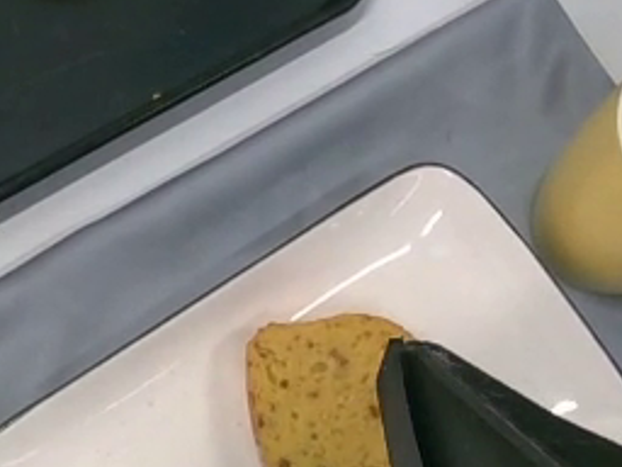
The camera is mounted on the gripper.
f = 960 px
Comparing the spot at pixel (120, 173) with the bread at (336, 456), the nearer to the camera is the bread at (336, 456).
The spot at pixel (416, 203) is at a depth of 42.1 centimetres.
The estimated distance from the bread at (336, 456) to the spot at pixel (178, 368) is 7.2 centimetres.
